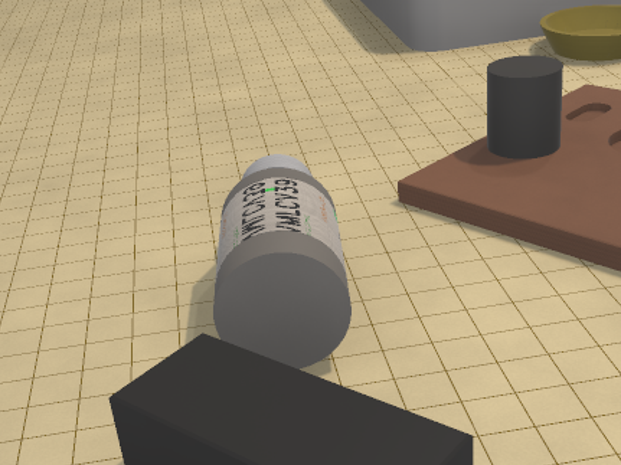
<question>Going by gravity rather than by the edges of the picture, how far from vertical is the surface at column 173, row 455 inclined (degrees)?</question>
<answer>0</answer>
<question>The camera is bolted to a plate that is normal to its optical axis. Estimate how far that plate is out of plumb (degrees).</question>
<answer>26</answer>
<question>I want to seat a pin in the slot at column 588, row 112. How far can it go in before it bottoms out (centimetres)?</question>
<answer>0.4</answer>
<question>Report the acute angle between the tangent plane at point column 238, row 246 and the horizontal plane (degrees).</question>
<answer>34</answer>
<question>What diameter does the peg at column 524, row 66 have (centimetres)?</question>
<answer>3.2</answer>
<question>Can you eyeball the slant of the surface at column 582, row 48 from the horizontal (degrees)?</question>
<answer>64</answer>
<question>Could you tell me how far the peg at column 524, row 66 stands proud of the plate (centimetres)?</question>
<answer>3.7</answer>
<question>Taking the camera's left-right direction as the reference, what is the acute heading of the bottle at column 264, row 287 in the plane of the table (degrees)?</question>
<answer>87</answer>
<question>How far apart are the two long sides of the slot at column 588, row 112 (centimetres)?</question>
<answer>1.4</answer>
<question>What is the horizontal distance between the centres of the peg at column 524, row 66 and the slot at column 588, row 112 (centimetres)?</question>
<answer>5.1</answer>
